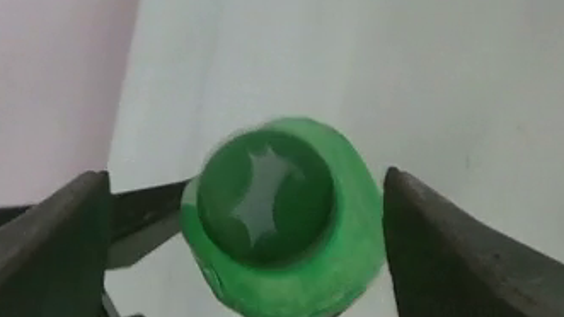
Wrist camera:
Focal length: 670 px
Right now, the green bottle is 1.2cm from the gripper tips.
